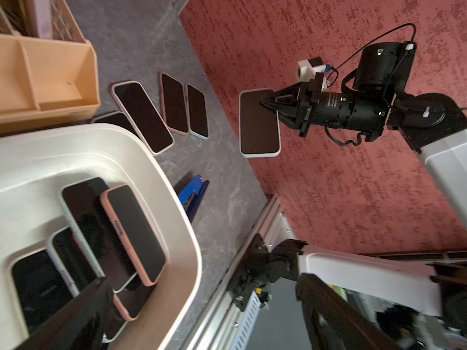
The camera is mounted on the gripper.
Projected onto the approach axis, the distance from the fingertips to the pale-cased phone comes to 32.5 centimeters.
The horizontal offset in the image from the tool tip to the pale-cased phone is 10.5 centimeters right.
